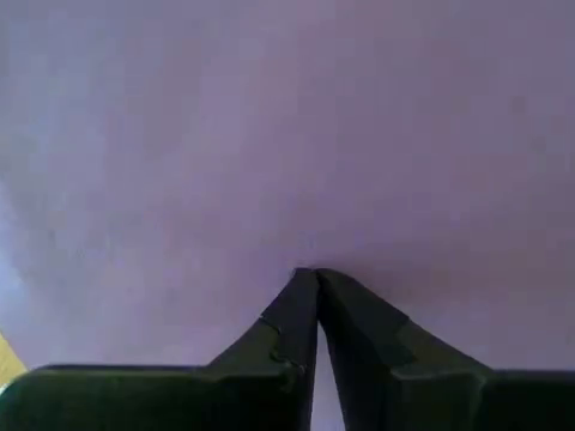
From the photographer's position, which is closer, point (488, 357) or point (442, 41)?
point (442, 41)

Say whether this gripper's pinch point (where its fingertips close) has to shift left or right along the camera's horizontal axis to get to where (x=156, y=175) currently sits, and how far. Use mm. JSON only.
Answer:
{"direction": "left", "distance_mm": 42}

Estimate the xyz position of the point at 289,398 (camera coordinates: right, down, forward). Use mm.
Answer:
(0, 17, 36)

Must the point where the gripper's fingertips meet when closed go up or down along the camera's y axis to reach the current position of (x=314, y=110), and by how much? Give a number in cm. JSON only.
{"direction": "up", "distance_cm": 4.5}

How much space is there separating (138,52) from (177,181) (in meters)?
0.033

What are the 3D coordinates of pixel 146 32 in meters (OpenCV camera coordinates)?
(-0.034, -0.044, 0.094)

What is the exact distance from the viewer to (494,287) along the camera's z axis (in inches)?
4.10

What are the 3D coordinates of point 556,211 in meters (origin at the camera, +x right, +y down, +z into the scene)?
(0.066, -0.001, 0.096)

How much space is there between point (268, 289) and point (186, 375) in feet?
0.227

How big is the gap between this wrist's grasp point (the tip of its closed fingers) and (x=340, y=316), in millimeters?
27

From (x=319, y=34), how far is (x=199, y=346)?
88 mm

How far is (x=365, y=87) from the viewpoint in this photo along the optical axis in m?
0.090

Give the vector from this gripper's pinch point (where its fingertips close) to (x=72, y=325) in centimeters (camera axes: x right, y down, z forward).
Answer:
(-7.0, 1.1, 0.0)

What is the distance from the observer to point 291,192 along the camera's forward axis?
0.096m

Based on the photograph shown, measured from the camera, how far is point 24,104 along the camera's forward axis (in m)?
0.095

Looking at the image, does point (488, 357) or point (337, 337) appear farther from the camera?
point (488, 357)

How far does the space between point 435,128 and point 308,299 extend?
5.1 cm

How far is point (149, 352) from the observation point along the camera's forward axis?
111mm

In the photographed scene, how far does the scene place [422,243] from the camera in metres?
0.100

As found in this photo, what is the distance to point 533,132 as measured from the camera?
3.61 inches

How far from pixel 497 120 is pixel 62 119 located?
0.346ft

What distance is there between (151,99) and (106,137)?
15 mm

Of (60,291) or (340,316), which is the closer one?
(340,316)

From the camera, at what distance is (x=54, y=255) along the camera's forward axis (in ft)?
0.342

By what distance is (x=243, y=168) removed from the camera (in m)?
0.096
